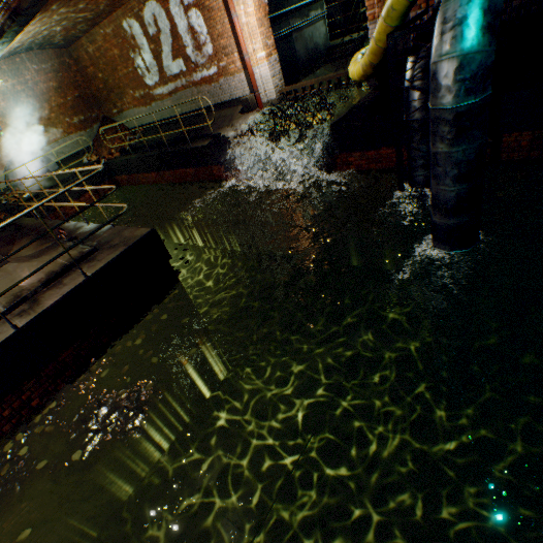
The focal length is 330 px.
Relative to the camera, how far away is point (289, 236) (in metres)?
11.6

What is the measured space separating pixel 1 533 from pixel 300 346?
726 centimetres

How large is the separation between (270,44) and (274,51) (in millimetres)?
200

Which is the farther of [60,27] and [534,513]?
[60,27]

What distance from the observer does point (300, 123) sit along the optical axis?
998 cm

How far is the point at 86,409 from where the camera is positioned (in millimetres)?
5567

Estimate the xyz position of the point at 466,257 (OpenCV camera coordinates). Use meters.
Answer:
(2.83, -0.18, 5.07)

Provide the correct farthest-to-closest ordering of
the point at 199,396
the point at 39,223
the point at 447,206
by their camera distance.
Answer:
the point at 39,223 → the point at 199,396 → the point at 447,206

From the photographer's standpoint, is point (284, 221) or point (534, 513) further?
point (284, 221)

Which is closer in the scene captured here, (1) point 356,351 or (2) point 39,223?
(1) point 356,351

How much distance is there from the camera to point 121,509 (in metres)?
6.28

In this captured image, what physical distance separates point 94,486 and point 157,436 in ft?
4.71

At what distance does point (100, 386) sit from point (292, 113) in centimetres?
941

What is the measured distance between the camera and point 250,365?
8803 millimetres

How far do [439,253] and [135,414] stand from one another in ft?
20.6

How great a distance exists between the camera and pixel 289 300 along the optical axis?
11.1m

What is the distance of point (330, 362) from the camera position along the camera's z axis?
8.76 meters

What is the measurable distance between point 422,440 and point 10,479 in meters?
7.57

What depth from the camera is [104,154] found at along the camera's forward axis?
51.4ft

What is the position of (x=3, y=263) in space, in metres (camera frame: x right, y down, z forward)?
(-5.09, -0.14, 5.95)

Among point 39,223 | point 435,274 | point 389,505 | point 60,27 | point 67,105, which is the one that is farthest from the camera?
point 67,105

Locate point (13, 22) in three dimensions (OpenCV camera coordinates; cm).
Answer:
(-632, -607, 804)

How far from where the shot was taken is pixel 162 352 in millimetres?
6729
